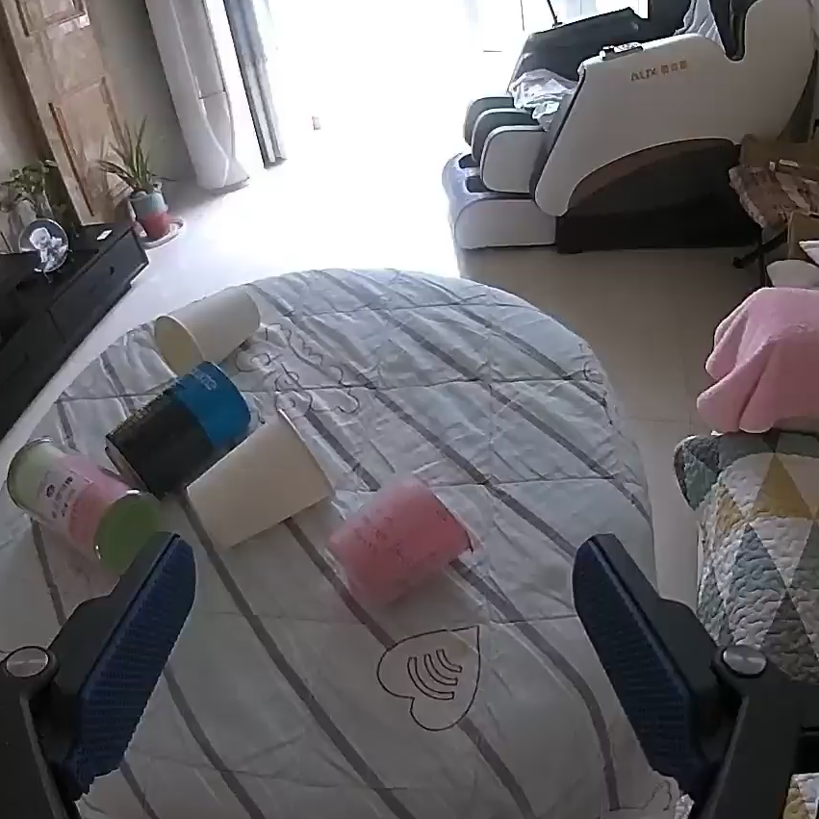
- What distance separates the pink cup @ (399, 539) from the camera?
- Maybe 33.6 cm.
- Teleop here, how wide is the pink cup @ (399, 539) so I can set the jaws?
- That'd be about 7.1 cm.
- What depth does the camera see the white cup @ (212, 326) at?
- Depth: 53.0 cm.
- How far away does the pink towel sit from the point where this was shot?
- That's 70.1 cm.
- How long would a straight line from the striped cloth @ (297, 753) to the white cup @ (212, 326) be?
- 37.2 cm
